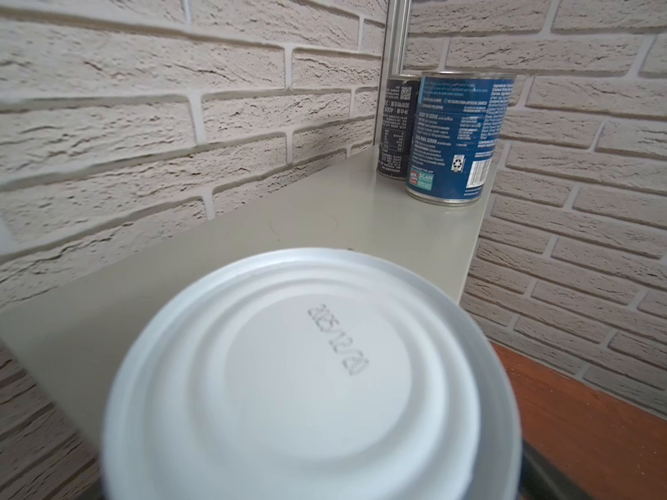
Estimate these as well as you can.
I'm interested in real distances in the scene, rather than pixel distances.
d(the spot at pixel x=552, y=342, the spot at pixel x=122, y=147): 794 mm
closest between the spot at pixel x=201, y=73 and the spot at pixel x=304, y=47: The spot at pixel x=201, y=73
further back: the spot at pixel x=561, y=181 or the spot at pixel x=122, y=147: The spot at pixel x=561, y=181
